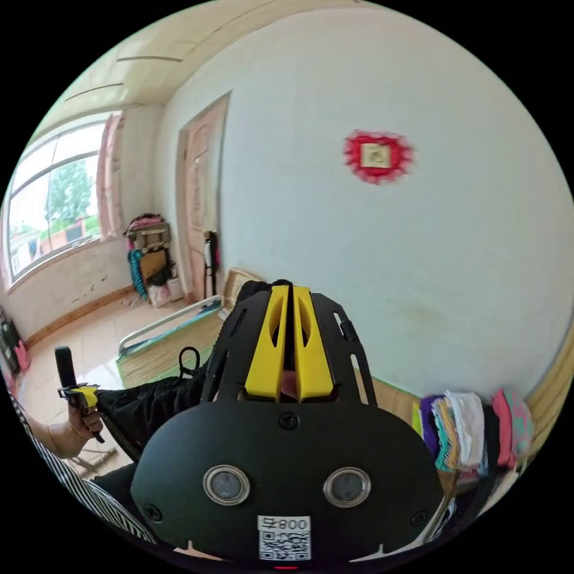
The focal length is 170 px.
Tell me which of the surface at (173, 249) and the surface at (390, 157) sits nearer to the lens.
The surface at (390, 157).
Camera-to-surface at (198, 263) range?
161.6 centimetres.
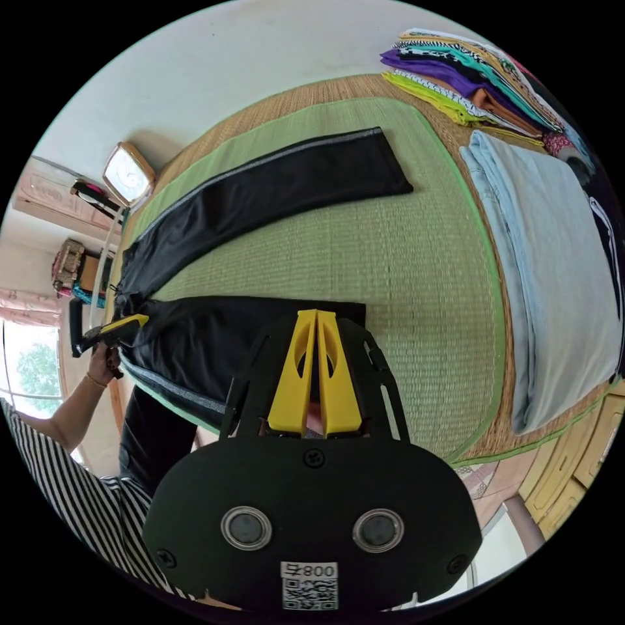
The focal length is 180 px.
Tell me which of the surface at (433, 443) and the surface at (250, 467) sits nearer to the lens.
The surface at (250, 467).
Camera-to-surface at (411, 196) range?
17.7 centimetres.
